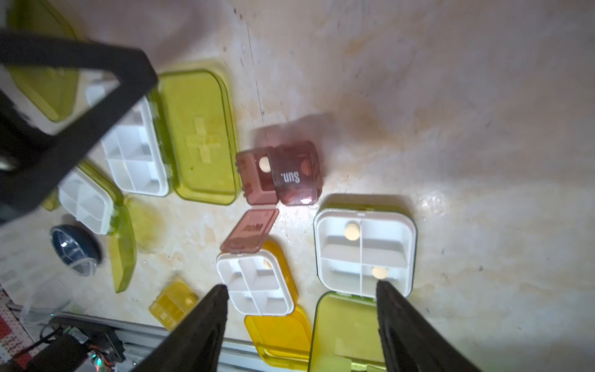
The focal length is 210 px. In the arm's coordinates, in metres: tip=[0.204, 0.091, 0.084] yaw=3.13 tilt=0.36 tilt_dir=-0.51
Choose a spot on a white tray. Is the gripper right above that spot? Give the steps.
White tray: at (363, 247)
Going straight down, the gripper lands at: (327, 229)
Offset right in the image ≈ 0.027 m
Offset up in the image ≈ -0.009 m
Image right, in the arm's axes = (cos(yaw), sin(yaw)) = (cos(3.13), sin(3.13)) = (-1.000, 0.012)
Image up, in the arm's axes = (-sin(yaw), cos(yaw)) = (-0.012, -1.000)
Move = offset right · image right + offset up · image up = 0.027 · (-1.000, 0.012) + (-0.009) · (-0.012, -1.000) = (-0.027, 0.009) m
Goal = tip + move = (0.204, 0.091) + (-0.027, 0.009) = (0.177, 0.100) m
Distance to move = √((-0.027)² + 0.009²) = 0.028 m
Lined up (within 0.02 m)? 0.028 ≥ 0.02, so no
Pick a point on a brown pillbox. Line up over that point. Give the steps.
Brown pillbox: at (279, 175)
Going straight down, the gripper lands at: (327, 229)
Offset right in the image ≈ -0.031 m
Offset up in the image ≈ 0.039 m
Image right, in the arm's axes = (cos(yaw), sin(yaw)) = (cos(3.13), sin(3.13)) = (-1.000, 0.012)
Image up, in the arm's axes = (-sin(yaw), cos(yaw)) = (-0.012, -1.000)
Move = offset right · image right + offset up · image up = -0.031 · (-1.000, 0.012) + 0.039 · (-0.012, -1.000) = (0.031, -0.039) m
Goal = tip + move = (0.204, 0.091) + (0.031, -0.039) = (0.235, 0.052) m
Distance to move = √(0.031² + (-0.039)²) = 0.050 m
Lined up to begin with (within 0.02 m)? 0.050 ≥ 0.02, so no
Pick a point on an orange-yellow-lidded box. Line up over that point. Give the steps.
Orange-yellow-lidded box: at (257, 286)
Going straight down, the gripper lands at: (327, 229)
Offset right in the image ≈ -0.060 m
Offset up in the image ≈ -0.065 m
Image right, in the arm's axes = (cos(yaw), sin(yaw)) = (cos(3.13), sin(3.13)) = (-1.000, 0.012)
Image up, in the arm's axes = (-sin(yaw), cos(yaw)) = (-0.012, -1.000)
Move = offset right · image right + offset up · image up = -0.060 · (-1.000, 0.012) + (-0.065) · (-0.012, -1.000) = (0.061, 0.064) m
Goal = tip + move = (0.204, 0.091) + (0.061, 0.064) = (0.265, 0.155) m
Distance to move = √(0.061² + 0.064²) = 0.088 m
Lined up to begin with (within 0.02 m)? 0.088 ≥ 0.02, so no
